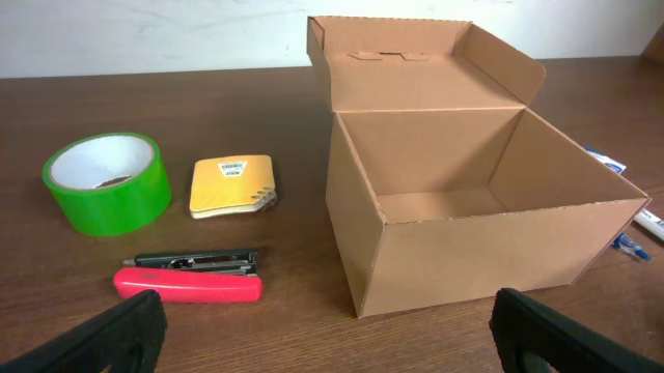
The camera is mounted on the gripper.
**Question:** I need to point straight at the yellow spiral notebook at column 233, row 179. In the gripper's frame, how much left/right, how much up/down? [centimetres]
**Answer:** To line the gripper up with the yellow spiral notebook at column 233, row 179 in its own frame, it should move 9.8 centimetres left and 6.8 centimetres down.

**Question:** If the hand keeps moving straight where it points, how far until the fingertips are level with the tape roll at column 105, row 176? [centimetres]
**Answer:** 23.5 centimetres along the approach axis.

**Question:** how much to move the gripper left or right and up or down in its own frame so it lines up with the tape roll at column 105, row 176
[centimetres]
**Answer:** To line the gripper up with the tape roll at column 105, row 176 in its own frame, it should move 22.8 centimetres left and 6.6 centimetres down.

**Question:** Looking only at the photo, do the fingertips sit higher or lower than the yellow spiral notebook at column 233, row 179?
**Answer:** The fingertips are lower in the photo.

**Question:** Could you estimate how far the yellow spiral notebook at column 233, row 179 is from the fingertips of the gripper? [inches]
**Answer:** roughly 10.3 inches

